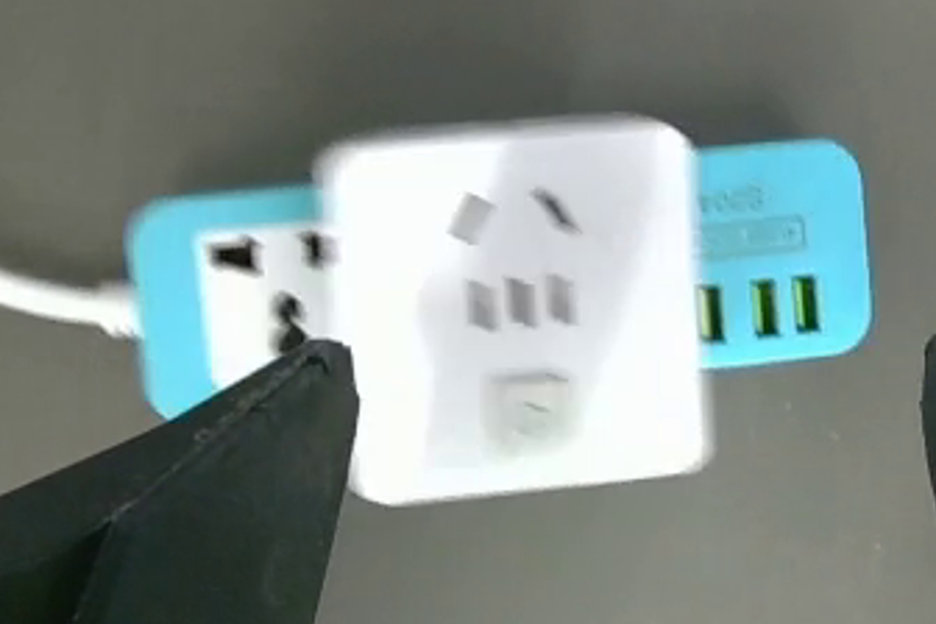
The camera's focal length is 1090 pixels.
If the white plastic cube socket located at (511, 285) were pulled directly toward the teal power strip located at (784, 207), would it move to the left or right in the image? right
To help someone find the white plastic cube socket, should I tell them to look left of the teal power strip in the image? yes
